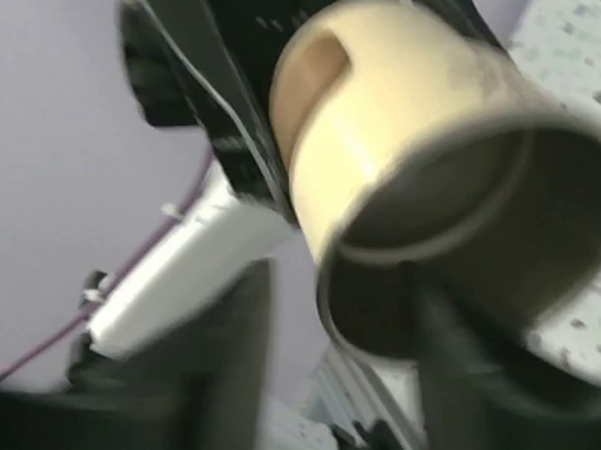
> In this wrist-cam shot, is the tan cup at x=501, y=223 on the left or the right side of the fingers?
right
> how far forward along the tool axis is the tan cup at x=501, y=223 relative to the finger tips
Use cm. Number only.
2.5
